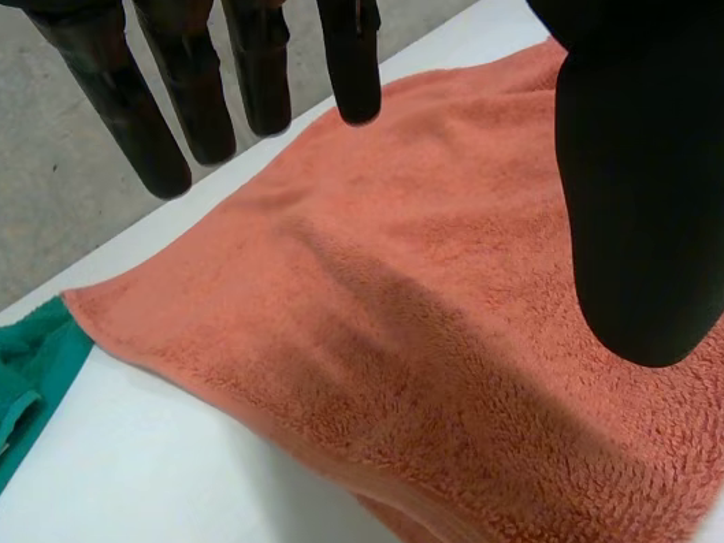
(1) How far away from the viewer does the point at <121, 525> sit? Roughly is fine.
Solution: around 23 cm
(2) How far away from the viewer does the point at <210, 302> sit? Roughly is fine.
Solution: around 36 cm
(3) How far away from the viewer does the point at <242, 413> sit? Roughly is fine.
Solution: around 26 cm
